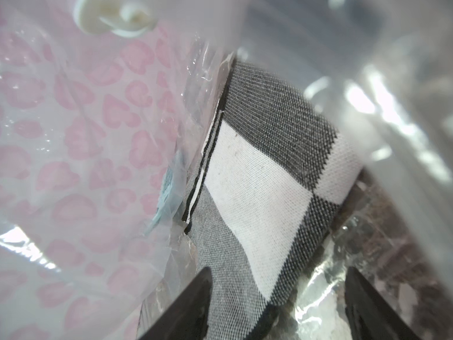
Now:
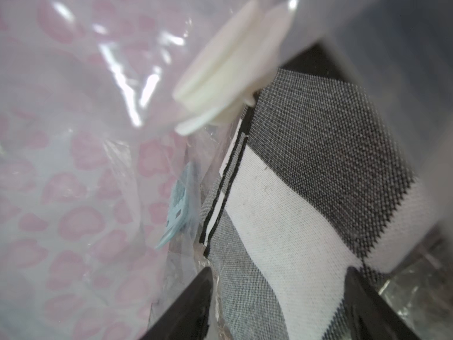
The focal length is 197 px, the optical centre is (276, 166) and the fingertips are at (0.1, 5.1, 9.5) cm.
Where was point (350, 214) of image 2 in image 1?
[301, 157]
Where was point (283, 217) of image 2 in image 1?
[250, 175]
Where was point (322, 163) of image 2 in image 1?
[280, 120]
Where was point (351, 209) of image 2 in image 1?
[301, 152]
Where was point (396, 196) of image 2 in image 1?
[333, 131]
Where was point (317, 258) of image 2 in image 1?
[276, 203]
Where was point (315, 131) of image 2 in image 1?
[275, 92]
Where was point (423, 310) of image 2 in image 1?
[355, 229]
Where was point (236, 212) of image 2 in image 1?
[213, 183]
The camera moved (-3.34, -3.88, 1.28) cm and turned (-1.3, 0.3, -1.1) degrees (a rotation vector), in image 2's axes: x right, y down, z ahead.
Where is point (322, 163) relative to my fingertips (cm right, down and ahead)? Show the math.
Match in image 1: (280, 120)
Lens distortion: small, but non-square pixels can throw off triangulation
Estimated depth ≈ 15.5 cm
Right of the camera = (x − centre x) × depth ÷ focal length = (322 − 276) × 15.5 ÷ 197 = 3.6 cm
Down from the camera = (y − centre y) × depth ÷ focal length = (163 − 166) × 15.5 ÷ 197 = -0.2 cm
Offset = (right, down, depth) − fingertips = (3.6, -0.2, 15.5) − (0.1, 5.1, 9.5) = (3.5, -5.3, 6.0) cm
If I closed now, would that point be between the fingertips? no
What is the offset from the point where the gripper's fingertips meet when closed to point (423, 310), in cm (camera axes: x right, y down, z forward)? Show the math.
Match in image 1: (355, 229)
Lens distortion: small
Without the rotation = (355, 229) rotated by (1.3, -0.3, 1.1) degrees = (352, 225)
Disparity in y = 225 − 310 = -85 px
Pixels from centre = 225 − 166 = 59 px
Depth = (focal length × move down − pixels from centre × move ahead) ÷ disparity = (197 × (-3.88) − 59 × 1.28) ÷ (-85) = (-764.36 − 75.52) ÷ (-85) = -839.88 ÷ (-85) = 9.9 cm
Right of the camera ≈ 7.4 cm
Down from the camera ≈ 6.8 cm
Offset = (right, down, depth) − fingertips = (7.4, 6.8, 9.9) − (0.1, 5.1, 9.5) = (7.3, 1.7, 0.4) cm
If I closed now, would that point be between the fingertips? no
